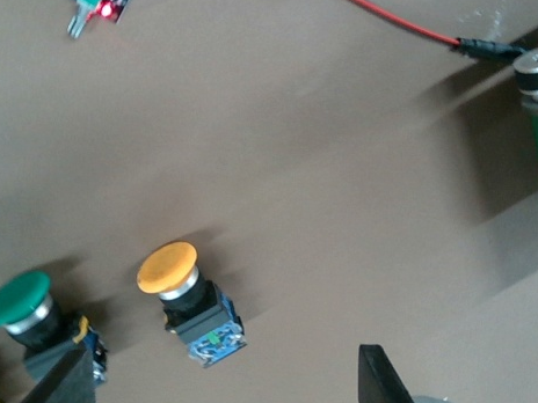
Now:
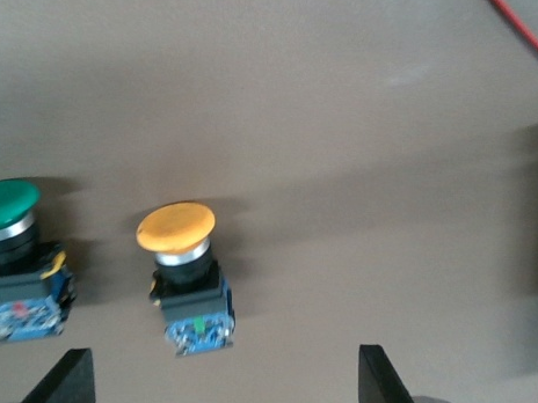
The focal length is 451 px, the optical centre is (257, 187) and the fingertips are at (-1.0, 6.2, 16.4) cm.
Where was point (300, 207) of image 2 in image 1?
[264, 216]
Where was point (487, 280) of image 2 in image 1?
[443, 222]
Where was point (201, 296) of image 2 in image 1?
[207, 315]
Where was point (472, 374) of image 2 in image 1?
[461, 301]
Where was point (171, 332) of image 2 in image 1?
[192, 351]
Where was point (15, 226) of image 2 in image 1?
[39, 309]
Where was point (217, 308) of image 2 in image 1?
[222, 320]
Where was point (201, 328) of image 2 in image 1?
[215, 339]
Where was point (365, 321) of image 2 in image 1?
[354, 288]
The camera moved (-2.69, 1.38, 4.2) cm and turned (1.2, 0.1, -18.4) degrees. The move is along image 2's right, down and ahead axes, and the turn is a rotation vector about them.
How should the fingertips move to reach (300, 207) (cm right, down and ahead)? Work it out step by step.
Same point in image 1: (264, 216)
Lens distortion: small
Corrected for the turn = (264, 216) rotated by (-1.2, -0.1, 18.4) degrees = (252, 226)
Parallax in x = 252 - 300 = -48 px
Pixels from centre = 252 - 257 = -5 px
Depth = (focal length * move right - pixels from centre * move ahead) / parallax = (451 * (-2.69) - (-5) * 4.2) / (-48) = (-1213.19 - (-21)) / (-48) = -1192.19 / (-48) = 24.8 cm
Right of the camera = (x - centre x) * depth / focal length = (300 - 257) * 24.8 / 451 = 2.4 cm
Down from the camera = (y - centre y) * depth / focal length = (207 - 187) * 24.8 / 451 = 1.1 cm
From the fingertips = (right, down, depth) - fingertips = (2.4, 1.1, 24.8) - (-1.0, 6.2, 16.4) = (3.4, -5.1, 8.4) cm
Between the fingers? no
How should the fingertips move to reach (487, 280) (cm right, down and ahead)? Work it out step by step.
Same point in image 1: (443, 222)
Lens distortion: small
Corrected for the turn = (443, 222) rotated by (-1.2, -0.1, 18.4) degrees = (421, 288)
Parallax in x = 421 - 487 = -66 px
Pixels from centre = 421 - 257 = 164 px
Depth = (focal length * move right - pixels from centre * move ahead) / parallax = (451 * (-2.69) - 164 * 4.2) / (-66) = (-1213.19 - 688.8) / (-66) = -1901.99 / (-66) = 28.8 cm
Right of the camera ~ 14.8 cm
Down from the camera ~ 6.1 cm
From the fingertips = (right, down, depth) - fingertips = (14.8, 6.1, 28.8) - (-1.0, 6.2, 16.4) = (15.8, -0.1, 12.4) cm
Between the fingers? no
